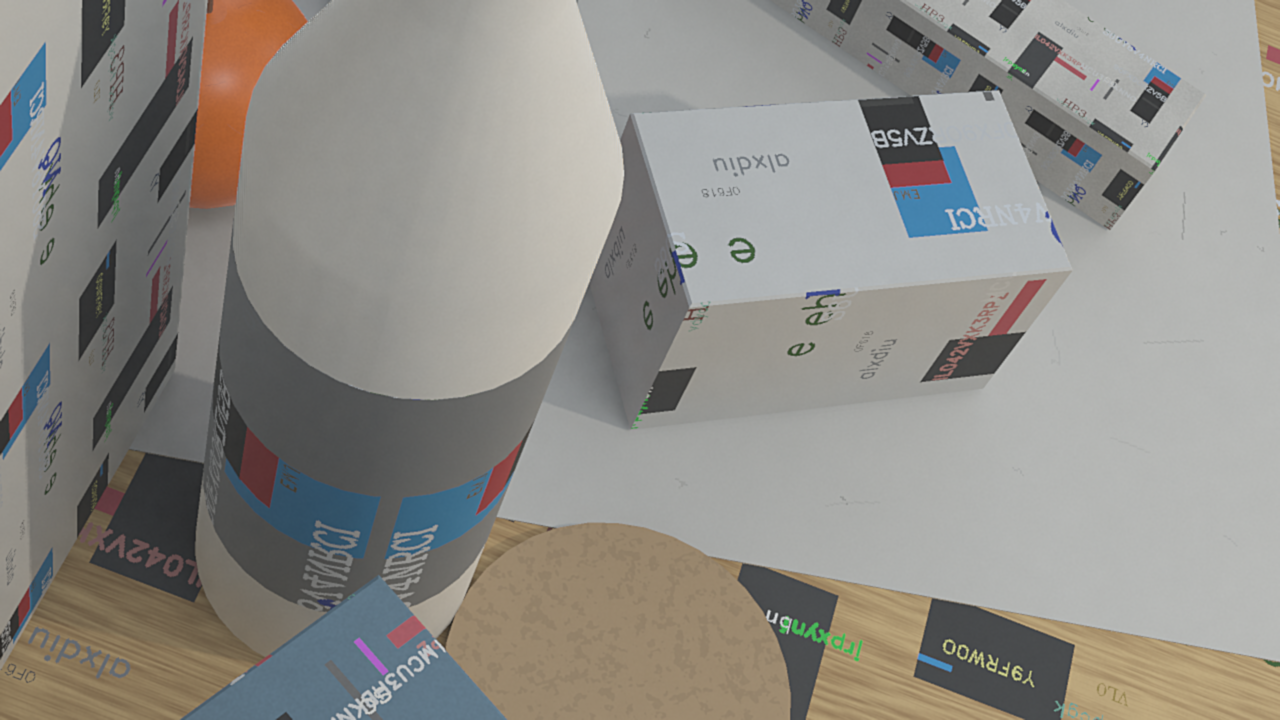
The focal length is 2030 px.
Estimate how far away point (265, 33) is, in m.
0.563
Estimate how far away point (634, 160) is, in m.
0.572
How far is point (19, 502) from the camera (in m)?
0.465
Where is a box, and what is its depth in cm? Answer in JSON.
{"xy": [820, 255], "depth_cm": 56.1}
